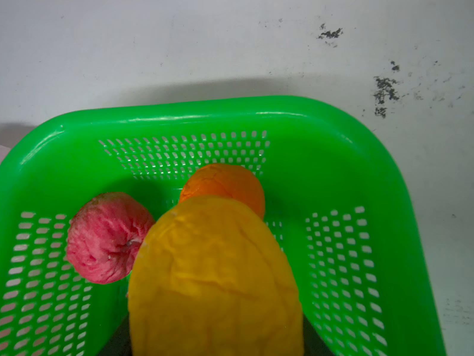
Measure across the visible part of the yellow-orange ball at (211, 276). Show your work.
Physical size ≈ 5.6 cm
Endpoints: (130, 276), (293, 276)
Size in pixels = 293 - 130 = 163 px
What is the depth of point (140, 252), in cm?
7.4
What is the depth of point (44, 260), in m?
0.16
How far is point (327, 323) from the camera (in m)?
0.16
